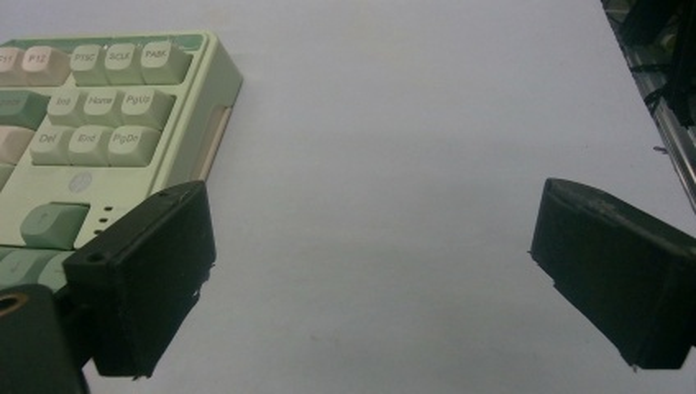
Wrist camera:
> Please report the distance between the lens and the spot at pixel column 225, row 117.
About 19.1 centimetres.
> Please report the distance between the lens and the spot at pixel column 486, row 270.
About 13.7 centimetres.
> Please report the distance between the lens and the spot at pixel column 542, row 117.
About 17.3 centimetres.
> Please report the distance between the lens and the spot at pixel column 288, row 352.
About 13.0 centimetres.
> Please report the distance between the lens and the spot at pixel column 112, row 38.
About 18.7 centimetres.
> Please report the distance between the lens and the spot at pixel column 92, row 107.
About 15.6 centimetres.
